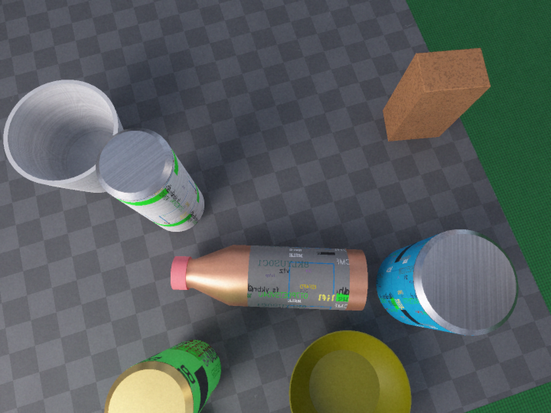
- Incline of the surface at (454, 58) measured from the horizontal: 0 deg
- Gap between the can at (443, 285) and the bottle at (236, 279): 2 cm
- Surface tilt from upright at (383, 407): 43 deg
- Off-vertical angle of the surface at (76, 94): 10 deg
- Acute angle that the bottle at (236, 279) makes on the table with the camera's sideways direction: 2 deg
